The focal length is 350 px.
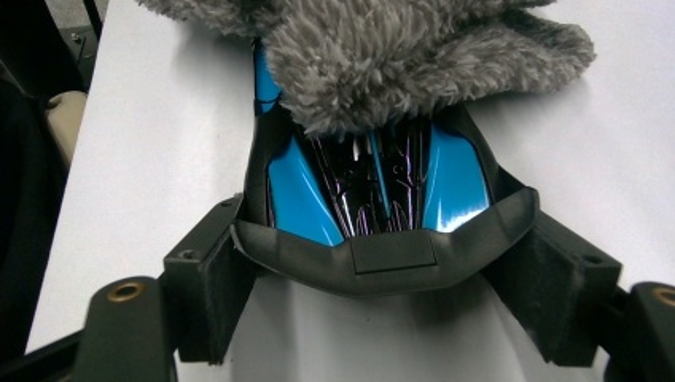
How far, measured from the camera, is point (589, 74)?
0.143m

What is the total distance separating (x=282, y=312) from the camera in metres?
0.099

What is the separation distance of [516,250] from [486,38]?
0.074m

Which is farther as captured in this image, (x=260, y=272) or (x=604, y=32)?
(x=604, y=32)

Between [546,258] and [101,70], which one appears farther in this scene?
[101,70]

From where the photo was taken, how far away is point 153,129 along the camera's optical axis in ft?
0.433

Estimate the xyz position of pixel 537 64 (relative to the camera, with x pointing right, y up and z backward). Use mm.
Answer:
(68, 43, -117)

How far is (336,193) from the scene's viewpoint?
76 mm

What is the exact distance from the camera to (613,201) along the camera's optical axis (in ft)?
0.372

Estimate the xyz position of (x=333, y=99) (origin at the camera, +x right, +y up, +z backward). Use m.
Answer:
(-0.001, 0.020, -0.078)

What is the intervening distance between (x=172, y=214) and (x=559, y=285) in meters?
0.109

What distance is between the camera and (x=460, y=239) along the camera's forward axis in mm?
65

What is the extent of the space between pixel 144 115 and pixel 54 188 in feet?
0.422

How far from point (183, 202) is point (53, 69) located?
15.57 inches

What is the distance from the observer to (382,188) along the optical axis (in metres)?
0.075

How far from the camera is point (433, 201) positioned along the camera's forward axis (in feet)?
0.240

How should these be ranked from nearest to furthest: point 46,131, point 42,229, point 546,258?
point 546,258 < point 42,229 < point 46,131

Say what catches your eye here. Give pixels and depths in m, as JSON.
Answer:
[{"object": "grey fuzzy cloth", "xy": [398, 48], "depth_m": 0.090}]
